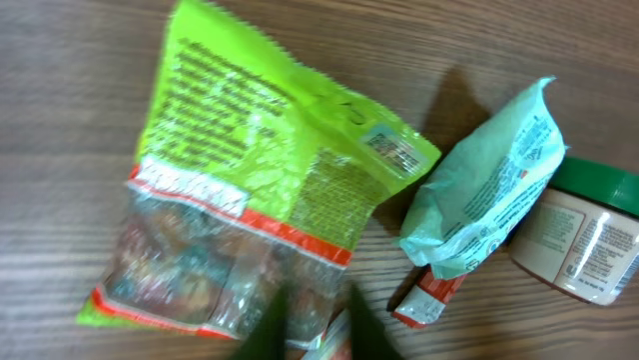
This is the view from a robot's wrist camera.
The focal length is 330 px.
- Using pixel coordinates with the origin at the top-left corner, does the pale teal plastic packet @ [475, 198] have a smaller x value than the jar?
- Yes.
- From the camera's view, to sweep the jar away from the gripper, do you sweep to the left?
- No.
